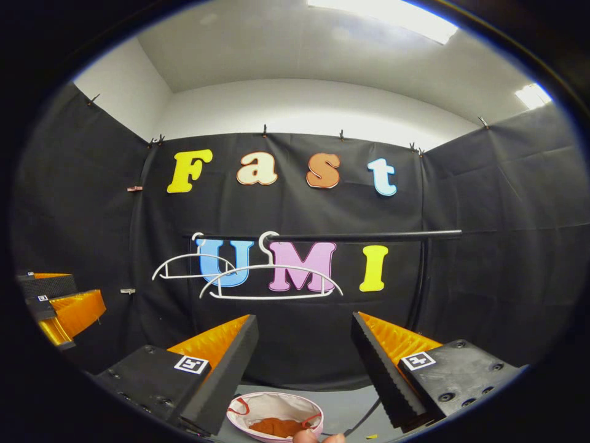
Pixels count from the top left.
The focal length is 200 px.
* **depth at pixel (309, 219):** 103.9 centimeters
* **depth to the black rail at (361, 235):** 35.0 centimeters
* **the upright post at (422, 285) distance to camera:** 96.0 centimeters
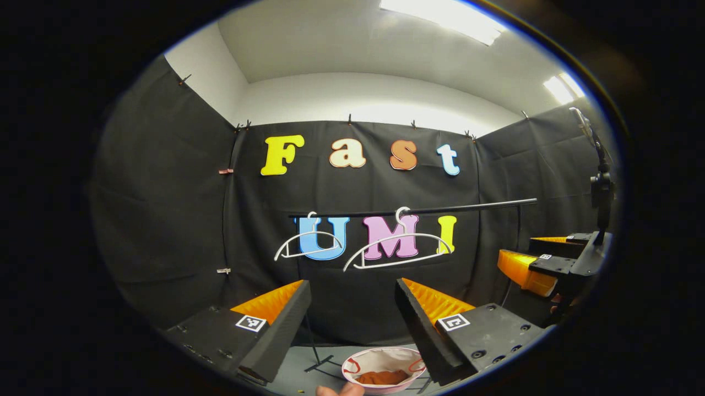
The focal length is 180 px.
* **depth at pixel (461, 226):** 106.7 centimeters
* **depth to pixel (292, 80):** 171.2 centimeters
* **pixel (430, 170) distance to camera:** 115.6 centimeters
